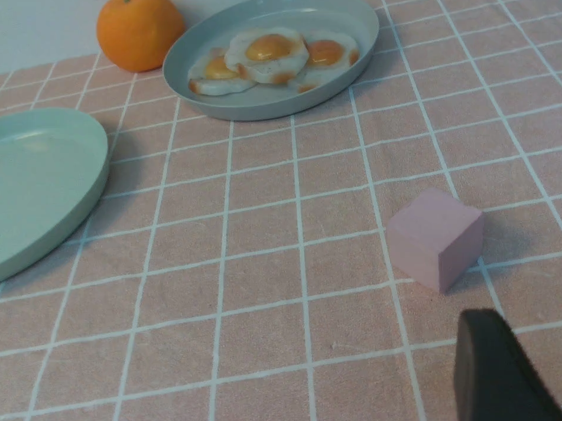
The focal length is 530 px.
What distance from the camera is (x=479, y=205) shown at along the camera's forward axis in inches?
12.12

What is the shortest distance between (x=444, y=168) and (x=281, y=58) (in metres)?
0.181

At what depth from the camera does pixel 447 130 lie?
1.186ft

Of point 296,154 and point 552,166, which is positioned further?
point 296,154

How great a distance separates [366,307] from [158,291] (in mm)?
123

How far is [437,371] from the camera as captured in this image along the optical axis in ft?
0.794

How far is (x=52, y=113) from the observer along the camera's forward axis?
0.464 m

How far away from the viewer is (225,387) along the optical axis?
0.264 m

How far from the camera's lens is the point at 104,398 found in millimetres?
276

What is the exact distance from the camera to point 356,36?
470 mm

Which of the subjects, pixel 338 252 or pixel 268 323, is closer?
pixel 268 323

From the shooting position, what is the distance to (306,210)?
1.111ft

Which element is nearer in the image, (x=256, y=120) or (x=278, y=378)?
(x=278, y=378)

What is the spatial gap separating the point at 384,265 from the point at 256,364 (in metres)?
0.087

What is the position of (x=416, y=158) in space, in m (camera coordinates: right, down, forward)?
(0.089, -0.034, 0.349)

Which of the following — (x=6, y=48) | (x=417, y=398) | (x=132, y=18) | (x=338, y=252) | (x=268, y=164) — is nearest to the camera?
(x=417, y=398)

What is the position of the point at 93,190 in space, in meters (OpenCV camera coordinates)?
(-0.127, -0.014, 0.377)

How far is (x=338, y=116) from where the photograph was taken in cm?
40.3

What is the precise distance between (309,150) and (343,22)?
174 millimetres

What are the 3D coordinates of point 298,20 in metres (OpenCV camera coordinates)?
(0.017, -0.182, 0.517)

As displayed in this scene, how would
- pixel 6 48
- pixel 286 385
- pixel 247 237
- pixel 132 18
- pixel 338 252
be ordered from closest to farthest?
pixel 286 385 < pixel 338 252 < pixel 247 237 < pixel 132 18 < pixel 6 48

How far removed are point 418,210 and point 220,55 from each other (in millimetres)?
295
